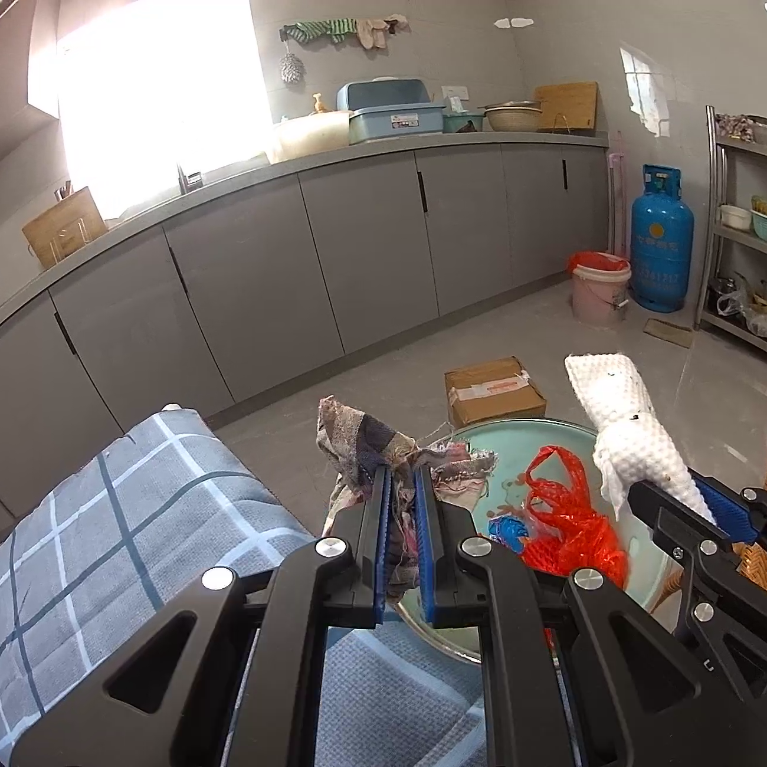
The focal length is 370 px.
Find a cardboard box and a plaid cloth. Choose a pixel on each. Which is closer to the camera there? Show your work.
Cardboard box: at (488, 390), depth ≈ 86.6 cm
Plaid cloth: at (164, 507), depth ≈ 28.2 cm
Compare the depths: 28.2 < 86.6
Answer: plaid cloth
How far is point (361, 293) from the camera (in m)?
1.201
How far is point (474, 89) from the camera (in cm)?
148.0
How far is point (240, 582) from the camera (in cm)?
6.7
